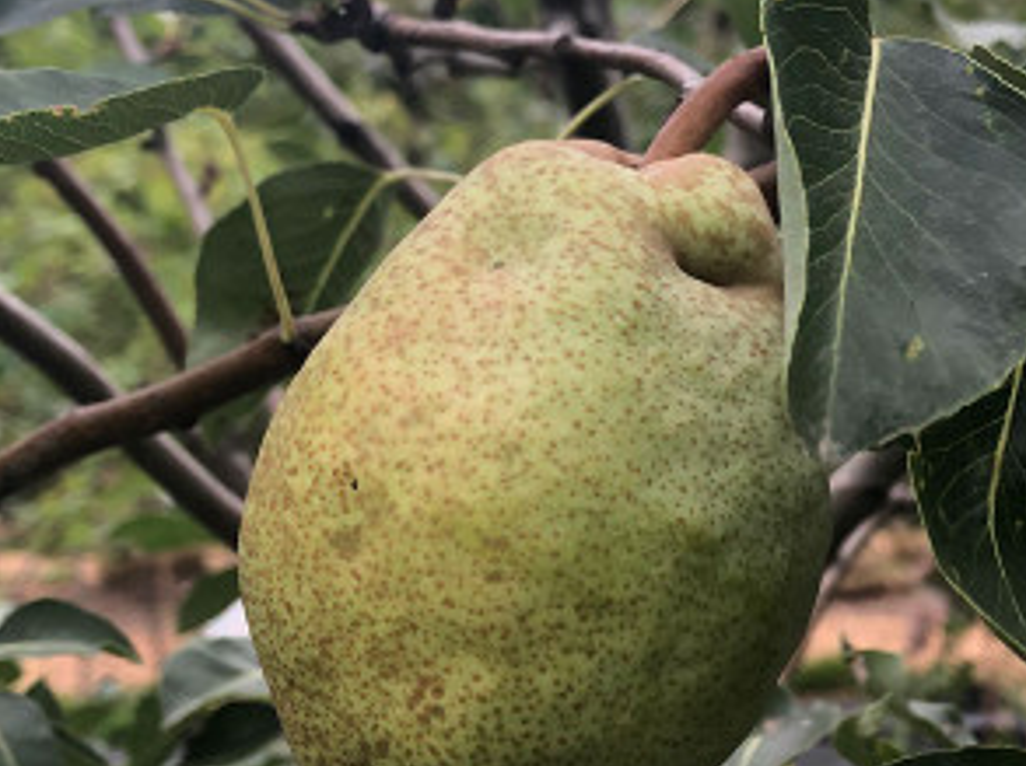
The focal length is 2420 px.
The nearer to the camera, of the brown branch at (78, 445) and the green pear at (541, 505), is the green pear.
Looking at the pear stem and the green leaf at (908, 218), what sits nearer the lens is the green leaf.
